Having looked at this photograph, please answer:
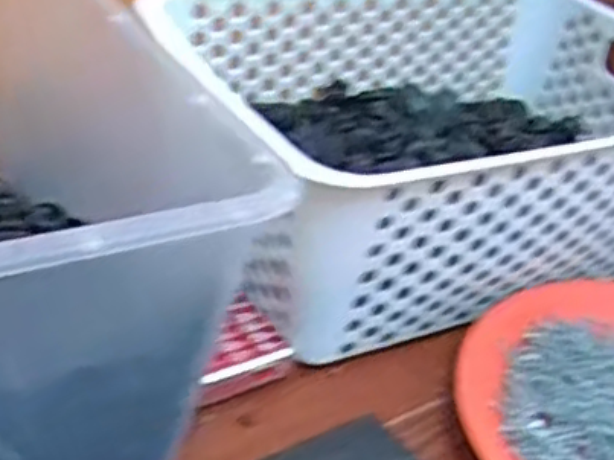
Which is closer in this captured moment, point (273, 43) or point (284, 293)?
point (284, 293)

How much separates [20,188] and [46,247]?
0.823ft

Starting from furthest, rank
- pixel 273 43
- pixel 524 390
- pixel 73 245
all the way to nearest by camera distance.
pixel 273 43
pixel 524 390
pixel 73 245

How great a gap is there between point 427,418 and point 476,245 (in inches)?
3.20

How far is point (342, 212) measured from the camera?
37.2 centimetres

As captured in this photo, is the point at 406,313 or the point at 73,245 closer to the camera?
the point at 73,245

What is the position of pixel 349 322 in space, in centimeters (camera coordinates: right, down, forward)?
(1.9, 4.2, 40.8)

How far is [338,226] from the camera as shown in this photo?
377mm

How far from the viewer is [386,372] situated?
0.430 metres

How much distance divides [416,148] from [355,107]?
0.112m

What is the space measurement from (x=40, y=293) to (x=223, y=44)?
27.4 cm

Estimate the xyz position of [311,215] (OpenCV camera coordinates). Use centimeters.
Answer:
(0.2, -0.6, 37.9)

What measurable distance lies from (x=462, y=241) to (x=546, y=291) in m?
0.080

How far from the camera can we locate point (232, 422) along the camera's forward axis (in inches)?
15.44

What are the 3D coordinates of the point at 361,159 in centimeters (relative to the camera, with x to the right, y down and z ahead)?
(2.8, -3.6, 45.7)

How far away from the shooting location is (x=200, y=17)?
1.638 feet

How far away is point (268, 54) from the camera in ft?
1.735

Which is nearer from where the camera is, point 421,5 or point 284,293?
point 284,293

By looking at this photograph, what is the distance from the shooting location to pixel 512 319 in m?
0.432

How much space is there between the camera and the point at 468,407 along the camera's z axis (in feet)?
1.246

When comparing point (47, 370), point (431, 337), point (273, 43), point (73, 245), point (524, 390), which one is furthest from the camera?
point (273, 43)

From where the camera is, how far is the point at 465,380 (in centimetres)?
39.3

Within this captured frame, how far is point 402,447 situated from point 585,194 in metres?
0.154
